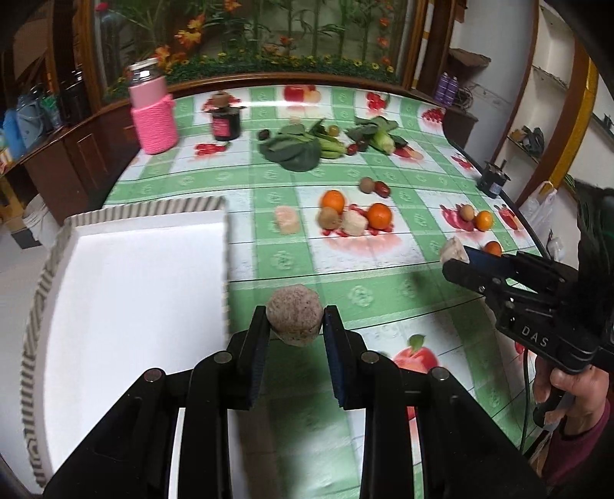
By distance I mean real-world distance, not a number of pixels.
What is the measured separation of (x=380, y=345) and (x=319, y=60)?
1.360 m

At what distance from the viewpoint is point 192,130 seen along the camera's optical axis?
0.431 meters

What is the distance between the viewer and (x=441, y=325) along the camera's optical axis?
199mm

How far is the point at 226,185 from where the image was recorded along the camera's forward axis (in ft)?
1.010

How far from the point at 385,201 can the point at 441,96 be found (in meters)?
1.421

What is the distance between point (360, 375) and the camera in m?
0.072

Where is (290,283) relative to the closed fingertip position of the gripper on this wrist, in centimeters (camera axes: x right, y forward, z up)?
(-0.5, 9.1, 0.5)

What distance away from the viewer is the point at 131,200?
11.19 inches

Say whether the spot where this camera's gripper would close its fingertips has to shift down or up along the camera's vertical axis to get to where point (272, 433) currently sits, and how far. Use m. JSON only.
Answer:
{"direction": "down", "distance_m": 0.100}

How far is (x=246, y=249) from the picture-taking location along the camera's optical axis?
0.798ft

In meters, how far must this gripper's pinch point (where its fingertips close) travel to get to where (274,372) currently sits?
0.073

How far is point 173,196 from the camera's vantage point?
0.290m

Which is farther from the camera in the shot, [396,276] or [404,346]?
[396,276]

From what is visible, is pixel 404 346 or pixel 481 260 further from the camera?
pixel 404 346

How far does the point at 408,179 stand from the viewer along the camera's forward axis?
360mm

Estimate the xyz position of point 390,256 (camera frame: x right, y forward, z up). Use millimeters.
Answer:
(106, 250, -6)

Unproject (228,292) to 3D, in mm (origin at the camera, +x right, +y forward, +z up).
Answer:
(-62, 210, -38)

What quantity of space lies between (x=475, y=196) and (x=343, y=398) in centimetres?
48.2

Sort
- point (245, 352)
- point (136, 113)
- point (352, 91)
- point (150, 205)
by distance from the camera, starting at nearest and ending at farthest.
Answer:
point (245, 352) < point (150, 205) < point (136, 113) < point (352, 91)

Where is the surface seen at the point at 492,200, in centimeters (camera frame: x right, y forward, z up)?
(42.3, 37.0, 11.1)

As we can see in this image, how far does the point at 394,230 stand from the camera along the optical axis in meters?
0.276

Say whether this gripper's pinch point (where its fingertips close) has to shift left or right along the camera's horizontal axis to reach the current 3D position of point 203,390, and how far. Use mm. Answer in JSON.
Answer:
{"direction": "left", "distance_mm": 28}

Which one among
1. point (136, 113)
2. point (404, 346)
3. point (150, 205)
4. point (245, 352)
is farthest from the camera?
point (136, 113)

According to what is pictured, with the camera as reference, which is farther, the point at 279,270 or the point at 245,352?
the point at 279,270

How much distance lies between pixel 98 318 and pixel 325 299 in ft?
0.766

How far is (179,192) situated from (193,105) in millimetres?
316

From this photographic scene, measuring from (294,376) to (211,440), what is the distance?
138 mm
